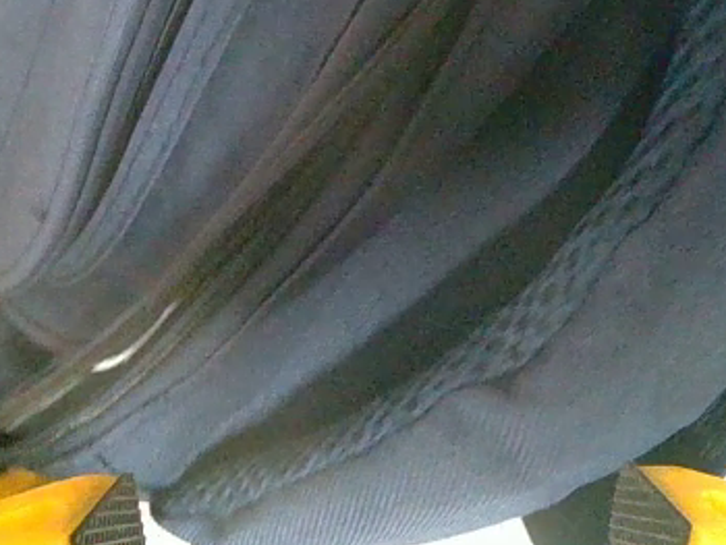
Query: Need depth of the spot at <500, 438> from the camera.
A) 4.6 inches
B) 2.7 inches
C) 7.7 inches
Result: A
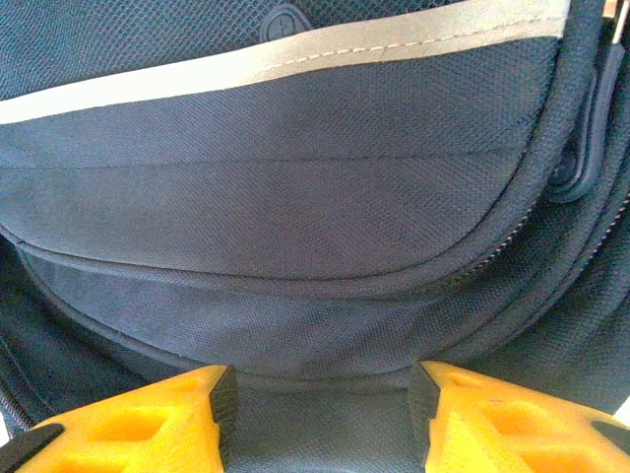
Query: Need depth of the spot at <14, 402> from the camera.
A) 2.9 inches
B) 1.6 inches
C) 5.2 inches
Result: C
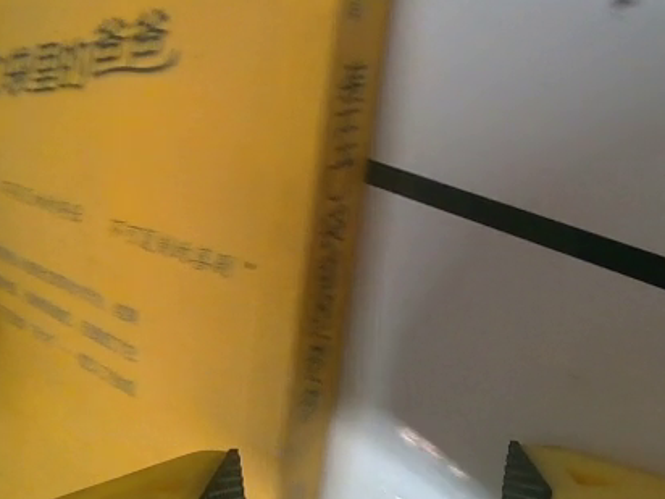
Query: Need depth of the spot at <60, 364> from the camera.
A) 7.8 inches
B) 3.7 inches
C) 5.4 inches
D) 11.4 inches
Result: C
